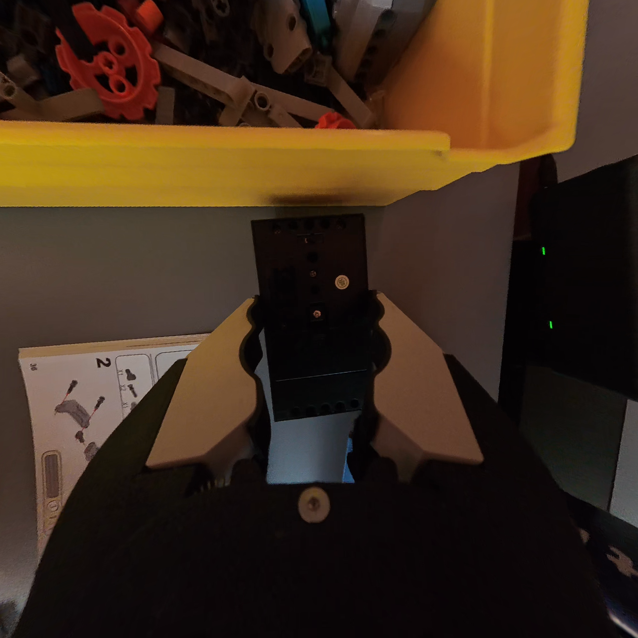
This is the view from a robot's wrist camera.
[request] From the surface at 344,447, how far is the surface at 299,470?
[reply] about 0.034 meters
[request] How far into the scene is the surface at 604,337, counting from the camera?
[reply] about 0.154 meters
[request] Need depth of the surface at 377,99 from the camera.
[reply] about 0.153 meters
[request] the depth at the surface at 299,470?
[reply] about 0.183 meters
[request] In this image, which is closer: the surface at 416,180 or the surface at 344,447?
[reply] the surface at 416,180
[request] does the surface at 148,52 exceed 0.092 meters in distance from the camera
[reply] yes
[request] Depth estimate for the surface at 12,26, please.
[reply] about 0.119 meters
